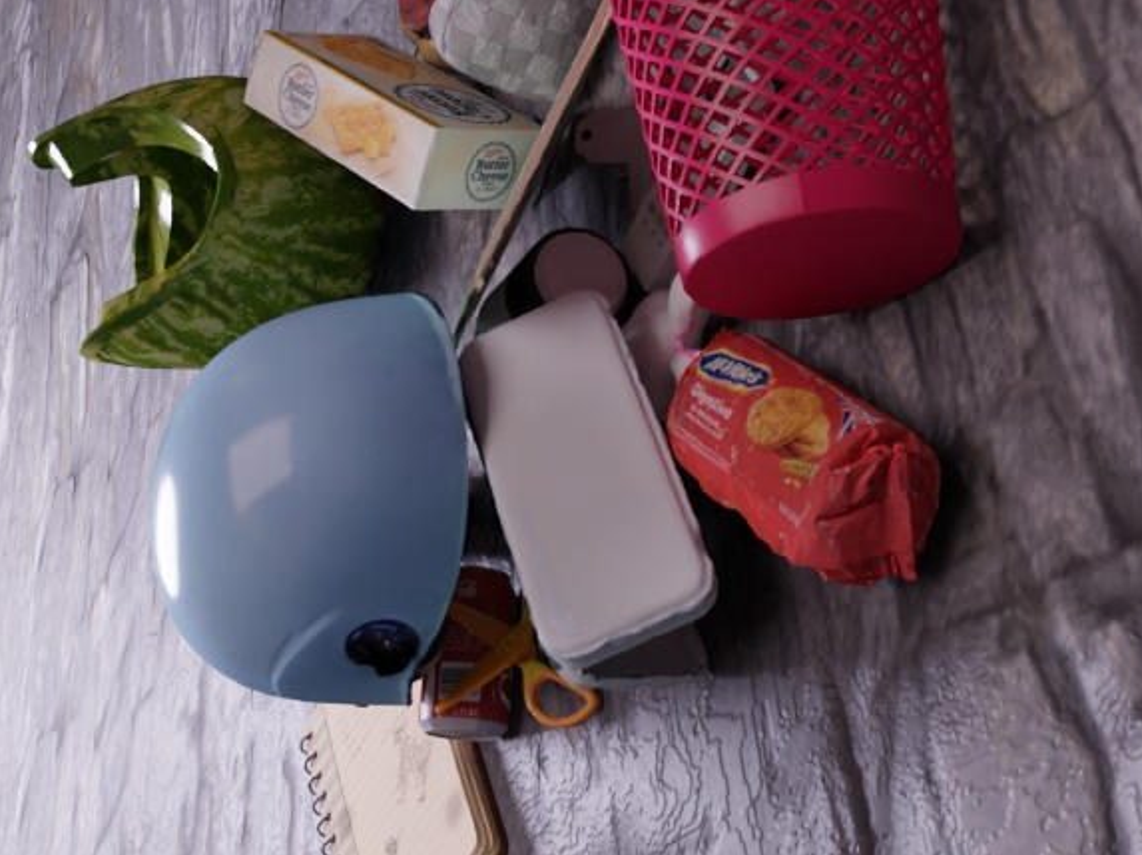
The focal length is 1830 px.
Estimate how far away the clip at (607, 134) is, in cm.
110.8
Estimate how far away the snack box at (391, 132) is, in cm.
123.5
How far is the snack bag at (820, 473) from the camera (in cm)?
85.0
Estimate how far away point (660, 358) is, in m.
0.98
